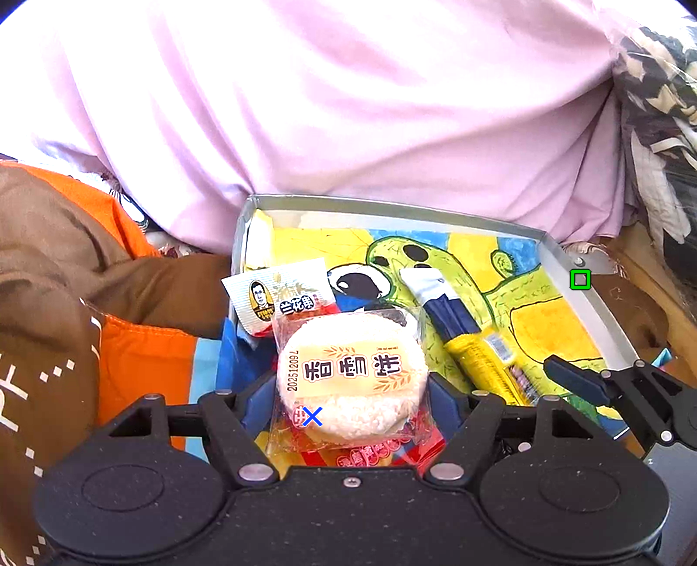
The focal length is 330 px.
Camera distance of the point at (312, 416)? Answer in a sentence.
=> The distance from the camera to the point at (312, 416) comes out to 0.124 metres.
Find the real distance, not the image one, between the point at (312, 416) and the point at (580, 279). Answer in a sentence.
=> Going straight from the point at (312, 416) to the point at (580, 279) covers 0.336 metres.
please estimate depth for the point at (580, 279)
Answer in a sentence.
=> From where the picture was taken, the point at (580, 279) is about 0.305 metres away.
